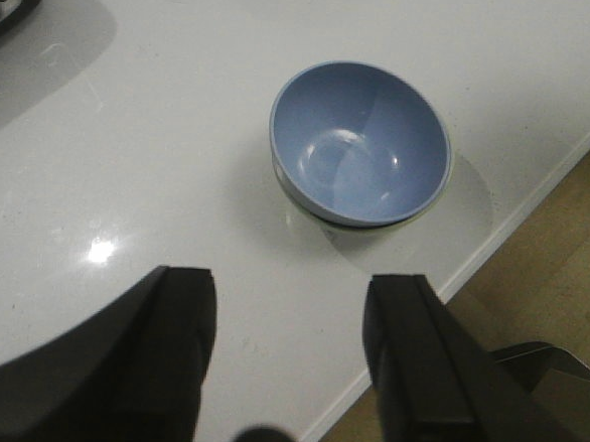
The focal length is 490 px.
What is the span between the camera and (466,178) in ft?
1.350

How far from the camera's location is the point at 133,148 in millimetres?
451

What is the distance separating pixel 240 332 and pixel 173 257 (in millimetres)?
84

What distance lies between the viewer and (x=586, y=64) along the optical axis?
44.4 cm

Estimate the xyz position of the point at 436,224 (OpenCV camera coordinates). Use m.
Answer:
(0.114, 0.002, 0.399)

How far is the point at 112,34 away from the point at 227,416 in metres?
0.390

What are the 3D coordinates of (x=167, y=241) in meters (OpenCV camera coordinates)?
(-0.106, 0.017, 0.413)

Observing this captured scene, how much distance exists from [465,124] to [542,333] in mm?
840

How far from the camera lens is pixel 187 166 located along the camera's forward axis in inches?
17.26

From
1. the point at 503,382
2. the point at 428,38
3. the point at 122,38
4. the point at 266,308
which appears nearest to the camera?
the point at 503,382

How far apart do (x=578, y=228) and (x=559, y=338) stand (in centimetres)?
27.3

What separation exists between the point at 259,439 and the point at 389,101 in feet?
0.881

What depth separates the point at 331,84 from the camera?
38.3cm

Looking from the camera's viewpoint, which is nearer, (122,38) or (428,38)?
(428,38)

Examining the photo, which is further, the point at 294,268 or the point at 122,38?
the point at 122,38

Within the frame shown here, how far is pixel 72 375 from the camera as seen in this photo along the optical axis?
0.242 feet

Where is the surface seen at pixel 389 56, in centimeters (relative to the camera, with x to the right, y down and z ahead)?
(9.0, -15.7, 46.5)

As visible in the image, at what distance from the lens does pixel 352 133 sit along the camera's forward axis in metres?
0.409

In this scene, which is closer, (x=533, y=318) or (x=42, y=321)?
(x=42, y=321)

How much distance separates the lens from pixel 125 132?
0.458 metres

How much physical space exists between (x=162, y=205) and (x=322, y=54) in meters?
0.210

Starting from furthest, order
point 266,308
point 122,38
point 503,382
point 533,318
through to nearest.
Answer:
1. point 533,318
2. point 122,38
3. point 266,308
4. point 503,382

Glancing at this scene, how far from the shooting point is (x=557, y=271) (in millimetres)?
1146
